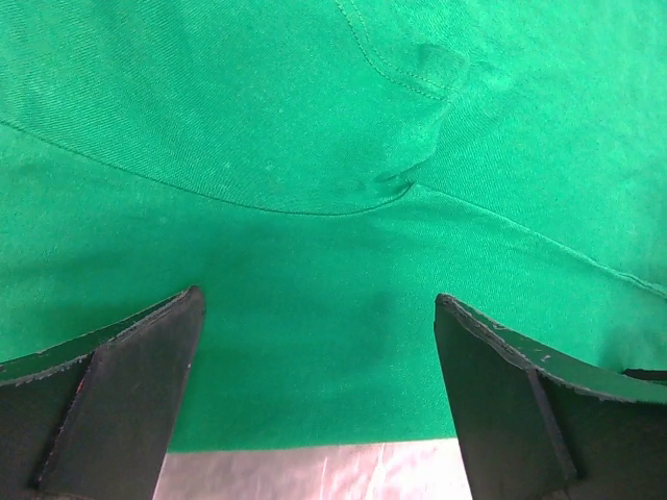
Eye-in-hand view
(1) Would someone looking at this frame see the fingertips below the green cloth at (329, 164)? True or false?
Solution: True
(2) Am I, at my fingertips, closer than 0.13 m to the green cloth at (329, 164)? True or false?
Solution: True
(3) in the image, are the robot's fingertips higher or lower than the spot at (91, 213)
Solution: Lower
